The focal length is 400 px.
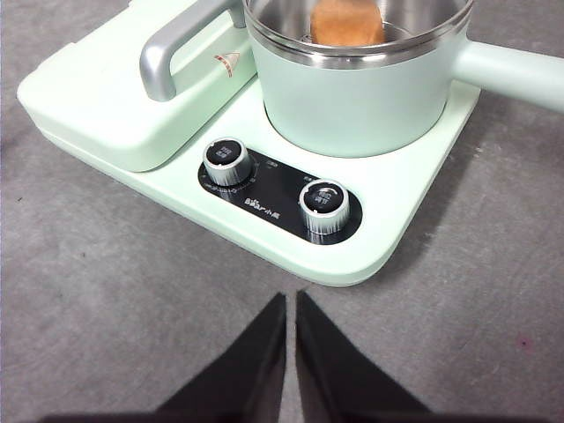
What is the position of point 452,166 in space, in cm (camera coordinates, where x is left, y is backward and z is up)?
(-14.6, -35.6, 3.9)

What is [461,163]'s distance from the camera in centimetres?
35.8

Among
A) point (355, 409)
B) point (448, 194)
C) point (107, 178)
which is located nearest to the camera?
point (355, 409)

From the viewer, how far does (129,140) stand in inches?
11.70

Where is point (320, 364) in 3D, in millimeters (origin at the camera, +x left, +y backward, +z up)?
(-6, -80, -31)

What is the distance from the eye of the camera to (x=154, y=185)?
1.014 feet

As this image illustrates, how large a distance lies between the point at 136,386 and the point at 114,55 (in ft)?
0.92

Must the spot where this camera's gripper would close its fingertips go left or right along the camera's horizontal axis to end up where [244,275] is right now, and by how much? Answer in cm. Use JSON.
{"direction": "left", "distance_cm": 3.7}

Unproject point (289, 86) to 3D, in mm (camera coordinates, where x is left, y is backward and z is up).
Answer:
(0, -269, 84)

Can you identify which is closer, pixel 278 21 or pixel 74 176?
pixel 278 21

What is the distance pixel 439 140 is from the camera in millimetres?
304

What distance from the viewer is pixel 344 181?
0.957ft

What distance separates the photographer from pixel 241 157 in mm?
289

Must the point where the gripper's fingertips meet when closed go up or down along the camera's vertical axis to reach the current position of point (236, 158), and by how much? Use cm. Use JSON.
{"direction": "up", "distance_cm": 6.8}

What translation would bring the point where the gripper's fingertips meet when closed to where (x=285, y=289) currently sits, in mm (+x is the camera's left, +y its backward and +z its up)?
(4, -184, -32)

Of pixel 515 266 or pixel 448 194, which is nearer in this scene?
pixel 515 266

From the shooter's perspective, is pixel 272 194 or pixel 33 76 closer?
pixel 272 194

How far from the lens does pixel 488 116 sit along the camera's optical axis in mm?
386

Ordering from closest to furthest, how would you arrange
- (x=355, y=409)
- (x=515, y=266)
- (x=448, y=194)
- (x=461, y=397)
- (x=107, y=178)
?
(x=355, y=409)
(x=461, y=397)
(x=515, y=266)
(x=448, y=194)
(x=107, y=178)

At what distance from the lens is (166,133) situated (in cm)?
30.7

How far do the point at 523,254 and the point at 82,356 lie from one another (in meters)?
0.34

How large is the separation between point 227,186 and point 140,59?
0.11 metres

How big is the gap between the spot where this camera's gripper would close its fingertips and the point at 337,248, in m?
0.14

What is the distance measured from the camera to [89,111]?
1.045ft

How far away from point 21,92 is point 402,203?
33.2cm

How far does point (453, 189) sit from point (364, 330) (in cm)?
14.8

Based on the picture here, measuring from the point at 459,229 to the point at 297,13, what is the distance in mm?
216
